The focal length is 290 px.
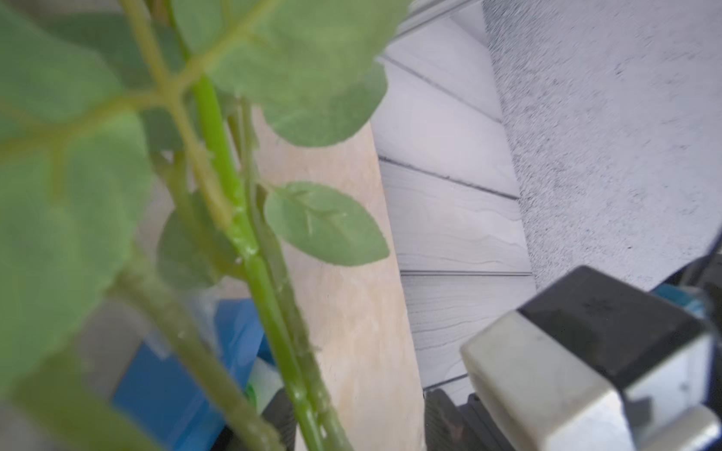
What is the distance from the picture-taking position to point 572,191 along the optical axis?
1.563 ft

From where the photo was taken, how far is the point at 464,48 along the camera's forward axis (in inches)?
19.28

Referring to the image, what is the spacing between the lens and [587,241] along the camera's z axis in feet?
1.566

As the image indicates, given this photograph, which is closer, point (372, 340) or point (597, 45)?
point (372, 340)

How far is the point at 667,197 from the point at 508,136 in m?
0.225

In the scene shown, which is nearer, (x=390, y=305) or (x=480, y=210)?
(x=390, y=305)

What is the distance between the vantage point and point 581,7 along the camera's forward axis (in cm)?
44.1

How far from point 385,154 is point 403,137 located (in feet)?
0.140

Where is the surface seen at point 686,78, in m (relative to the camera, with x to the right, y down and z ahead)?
(0.443, -0.189, 0.413)

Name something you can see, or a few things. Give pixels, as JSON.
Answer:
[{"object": "dispenser", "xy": [180, 384]}, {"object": "stems", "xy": [270, 316]}]

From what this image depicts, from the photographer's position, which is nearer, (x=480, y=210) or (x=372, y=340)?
(x=372, y=340)

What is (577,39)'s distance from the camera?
0.447 metres

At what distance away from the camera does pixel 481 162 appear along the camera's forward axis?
1.654 feet

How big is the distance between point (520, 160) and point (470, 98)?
12.8 cm

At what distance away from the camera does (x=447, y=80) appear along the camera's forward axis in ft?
1.648

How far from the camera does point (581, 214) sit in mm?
476

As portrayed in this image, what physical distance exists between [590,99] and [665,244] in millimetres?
226

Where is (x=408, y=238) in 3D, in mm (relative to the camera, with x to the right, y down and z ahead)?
(83, 21, 518)
